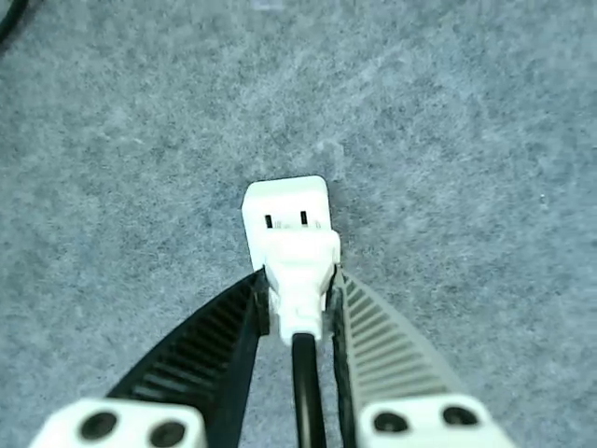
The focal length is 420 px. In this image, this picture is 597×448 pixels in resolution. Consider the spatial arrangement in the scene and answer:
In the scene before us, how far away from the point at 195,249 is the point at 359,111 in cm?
8.4

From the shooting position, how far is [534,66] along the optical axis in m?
0.140

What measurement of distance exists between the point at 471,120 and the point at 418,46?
0.103 feet

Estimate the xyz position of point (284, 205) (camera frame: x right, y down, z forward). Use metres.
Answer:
(-0.005, -0.006, 0.140)

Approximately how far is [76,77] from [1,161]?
0.047 m

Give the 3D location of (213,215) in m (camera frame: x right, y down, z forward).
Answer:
(-0.033, -0.004, 0.165)

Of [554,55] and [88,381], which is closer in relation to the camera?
[554,55]

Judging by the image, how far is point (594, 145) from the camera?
0.488 feet

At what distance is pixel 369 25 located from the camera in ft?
0.452

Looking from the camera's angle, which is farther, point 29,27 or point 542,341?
point 542,341

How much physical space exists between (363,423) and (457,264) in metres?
0.109

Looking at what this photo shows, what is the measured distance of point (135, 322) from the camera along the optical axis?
185mm

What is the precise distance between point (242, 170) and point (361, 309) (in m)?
0.074

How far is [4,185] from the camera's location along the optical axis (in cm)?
16.4

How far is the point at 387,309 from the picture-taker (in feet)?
0.356

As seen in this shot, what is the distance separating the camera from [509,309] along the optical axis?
0.174 meters

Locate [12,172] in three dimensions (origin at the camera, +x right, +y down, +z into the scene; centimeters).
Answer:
(-11.0, -2.0, 16.2)

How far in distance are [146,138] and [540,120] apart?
13.9cm

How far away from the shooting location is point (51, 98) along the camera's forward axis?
0.497 ft

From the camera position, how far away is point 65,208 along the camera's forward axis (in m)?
0.166

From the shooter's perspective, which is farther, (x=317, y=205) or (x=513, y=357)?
(x=513, y=357)
